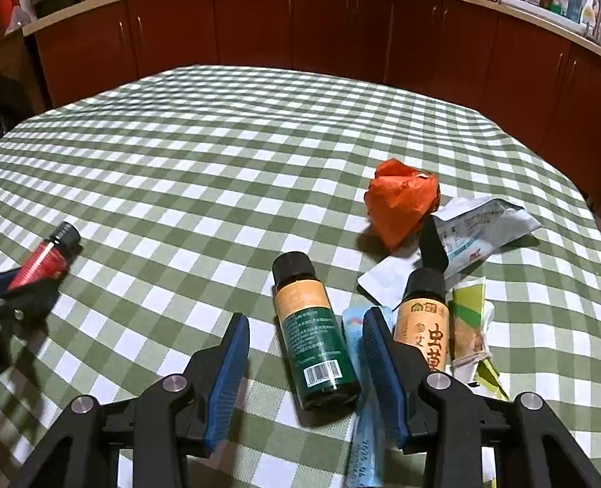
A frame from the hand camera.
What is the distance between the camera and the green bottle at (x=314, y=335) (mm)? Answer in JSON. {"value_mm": 118}
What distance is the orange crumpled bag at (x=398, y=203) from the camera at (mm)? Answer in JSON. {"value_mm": 154}
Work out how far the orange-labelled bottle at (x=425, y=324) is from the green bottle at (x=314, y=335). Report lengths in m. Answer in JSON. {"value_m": 0.045}
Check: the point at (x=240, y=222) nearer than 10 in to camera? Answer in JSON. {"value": true}
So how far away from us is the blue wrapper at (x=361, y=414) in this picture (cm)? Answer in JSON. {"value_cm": 10.4}
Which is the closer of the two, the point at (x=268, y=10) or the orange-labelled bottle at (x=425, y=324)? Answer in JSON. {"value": "orange-labelled bottle at (x=425, y=324)"}
